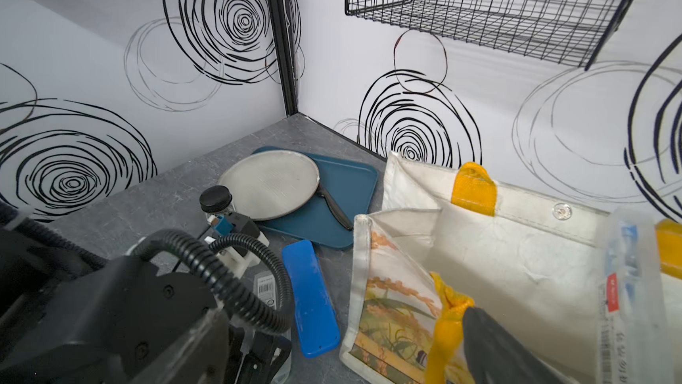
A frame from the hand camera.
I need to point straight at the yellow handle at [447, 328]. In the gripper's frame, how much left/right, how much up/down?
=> 6.3 cm right, 7.0 cm down
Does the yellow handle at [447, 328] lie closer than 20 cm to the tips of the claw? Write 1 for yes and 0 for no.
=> 1
